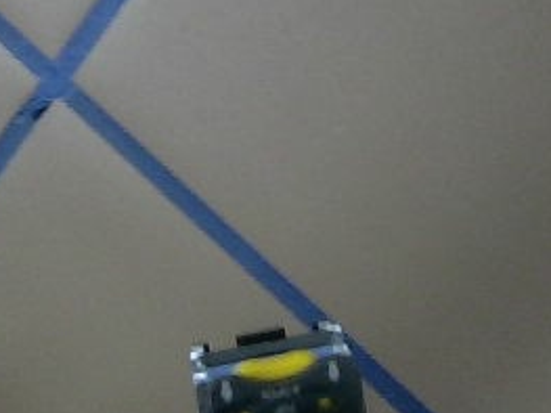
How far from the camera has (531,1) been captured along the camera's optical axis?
0.314 metres

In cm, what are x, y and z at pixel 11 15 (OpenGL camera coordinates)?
(-10.6, 7.6, -38.3)

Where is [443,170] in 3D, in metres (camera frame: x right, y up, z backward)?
(0.059, 0.013, -0.345)

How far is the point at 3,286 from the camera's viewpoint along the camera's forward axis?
1.409 feet

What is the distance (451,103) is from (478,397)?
4.45 inches

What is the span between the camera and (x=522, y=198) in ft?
1.111

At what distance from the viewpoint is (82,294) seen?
1.371 ft

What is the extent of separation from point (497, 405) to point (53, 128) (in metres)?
0.204

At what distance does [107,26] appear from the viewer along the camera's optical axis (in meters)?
0.370

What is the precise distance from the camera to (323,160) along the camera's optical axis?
14.14 inches

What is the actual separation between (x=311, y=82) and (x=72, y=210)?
121mm

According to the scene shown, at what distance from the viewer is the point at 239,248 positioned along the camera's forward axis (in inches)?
15.13

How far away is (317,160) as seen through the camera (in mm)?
360

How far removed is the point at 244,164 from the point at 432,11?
0.093 m

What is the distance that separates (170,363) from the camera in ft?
1.359

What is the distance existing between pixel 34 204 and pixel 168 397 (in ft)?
0.328

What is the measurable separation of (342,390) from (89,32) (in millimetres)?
237

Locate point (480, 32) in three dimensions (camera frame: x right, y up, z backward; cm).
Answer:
(6.8, 5.8, -32.3)
